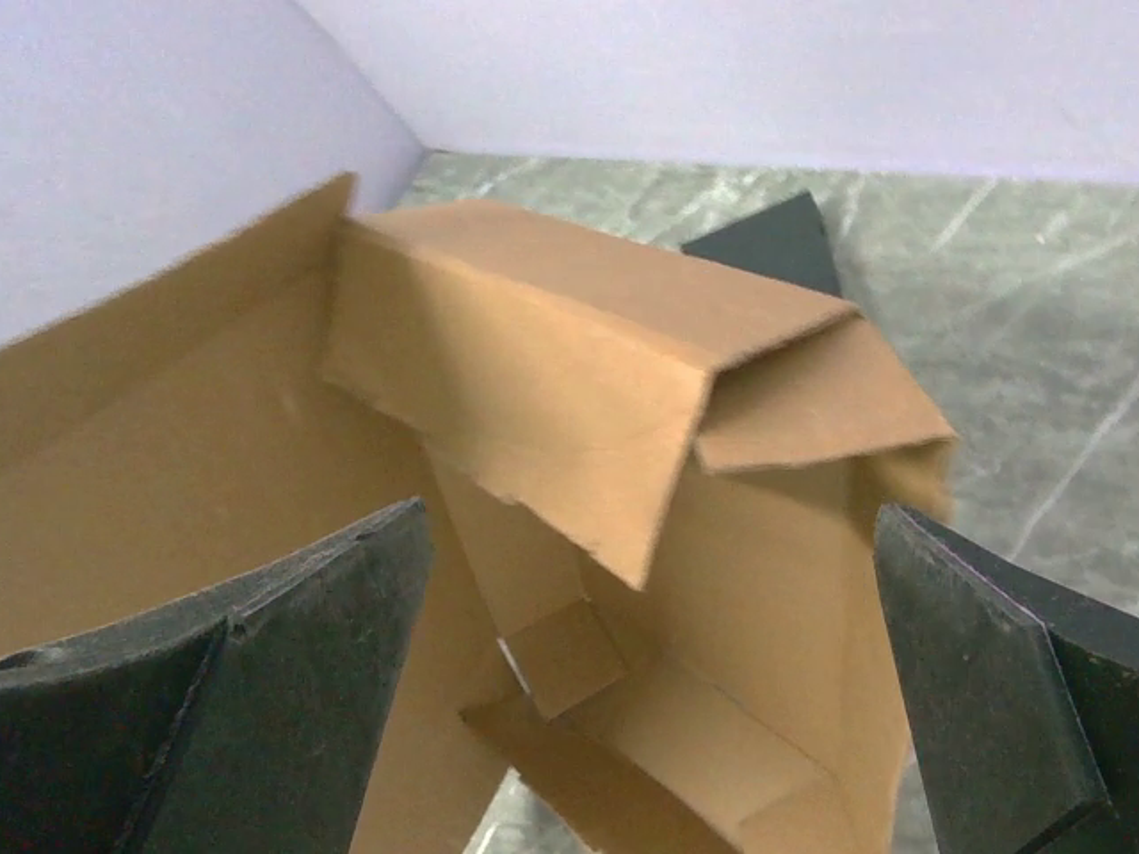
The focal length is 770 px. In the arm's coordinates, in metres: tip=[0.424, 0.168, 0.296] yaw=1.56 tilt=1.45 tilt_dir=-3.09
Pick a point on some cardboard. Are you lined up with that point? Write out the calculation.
Cardboard: at (654, 422)
Where the gripper would land, going straight down: (947, 746)
Error right in the picture ≈ -0.015 m
Error up in the picture ≈ 0.042 m
Picture right, in the arm's axes = (cos(yaw), sin(yaw)) = (cos(1.56), sin(1.56)) = (0.011, 1.000)
Picture up, in the arm's axes = (-sin(yaw), cos(yaw)) = (-1.000, 0.011)
Move = error right × picture right + error up × picture up = -0.015 × (0.011, 1.000) + 0.042 × (-1.000, 0.011) = (-0.042, -0.015) m
Target = tip + move = (0.424, 0.168) + (-0.042, -0.015) = (0.382, 0.153) m
Distance to move = √((-0.042)² + (-0.015)²) = 0.045 m
Lined up (within 0.02 m)? 0.045 ≥ 0.02, so no
